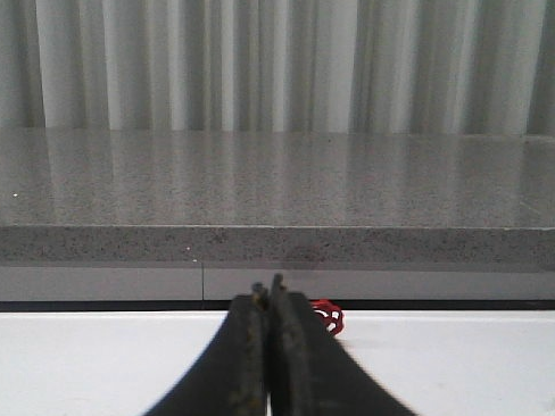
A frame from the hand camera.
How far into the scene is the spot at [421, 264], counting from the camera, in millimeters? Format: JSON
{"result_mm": 597}

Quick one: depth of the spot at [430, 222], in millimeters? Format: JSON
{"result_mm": 605}

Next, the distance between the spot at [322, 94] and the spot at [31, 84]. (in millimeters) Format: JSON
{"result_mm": 603}

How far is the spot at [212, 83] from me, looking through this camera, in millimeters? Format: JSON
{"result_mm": 1140}

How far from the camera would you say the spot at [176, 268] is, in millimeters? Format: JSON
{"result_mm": 599}

